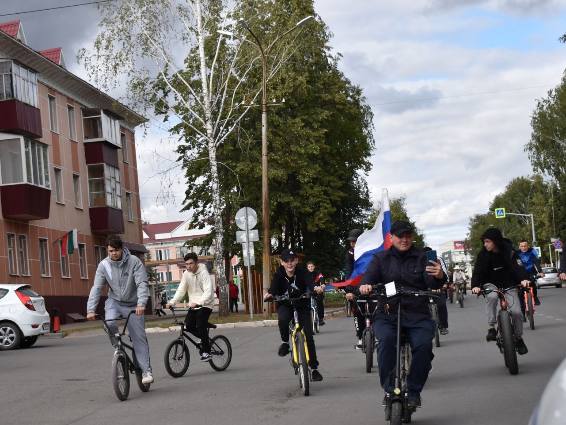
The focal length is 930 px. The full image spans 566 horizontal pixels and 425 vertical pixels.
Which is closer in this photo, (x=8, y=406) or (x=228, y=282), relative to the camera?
(x=8, y=406)

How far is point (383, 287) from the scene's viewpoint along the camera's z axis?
8.39 m

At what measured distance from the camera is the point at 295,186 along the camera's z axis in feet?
150

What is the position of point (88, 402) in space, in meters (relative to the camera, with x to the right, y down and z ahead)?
(-2.37, 2.31, 11.23)

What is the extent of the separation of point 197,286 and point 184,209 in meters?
28.6

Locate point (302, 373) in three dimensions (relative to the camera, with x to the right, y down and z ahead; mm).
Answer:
(225, 1829, 10532)

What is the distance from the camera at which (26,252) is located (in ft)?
122

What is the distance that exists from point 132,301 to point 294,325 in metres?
2.30

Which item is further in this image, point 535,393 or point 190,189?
point 190,189

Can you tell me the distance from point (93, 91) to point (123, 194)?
6804mm

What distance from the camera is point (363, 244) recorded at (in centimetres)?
1492

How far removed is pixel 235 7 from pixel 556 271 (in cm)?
4568

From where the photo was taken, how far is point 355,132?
4864cm

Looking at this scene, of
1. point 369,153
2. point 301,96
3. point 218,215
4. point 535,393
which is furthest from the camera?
point 369,153

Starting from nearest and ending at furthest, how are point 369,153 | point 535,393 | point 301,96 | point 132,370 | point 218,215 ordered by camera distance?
point 535,393
point 132,370
point 218,215
point 301,96
point 369,153

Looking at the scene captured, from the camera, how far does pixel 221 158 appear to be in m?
41.2

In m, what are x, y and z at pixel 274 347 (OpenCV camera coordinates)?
(-0.18, 2.69, 18.50)

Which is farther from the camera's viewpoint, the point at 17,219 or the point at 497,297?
the point at 17,219

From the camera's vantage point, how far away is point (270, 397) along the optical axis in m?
10.6

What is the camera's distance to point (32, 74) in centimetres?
3856

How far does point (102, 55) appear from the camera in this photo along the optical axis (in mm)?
34709

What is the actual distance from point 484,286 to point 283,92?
25791 mm

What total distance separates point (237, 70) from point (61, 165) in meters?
10.4
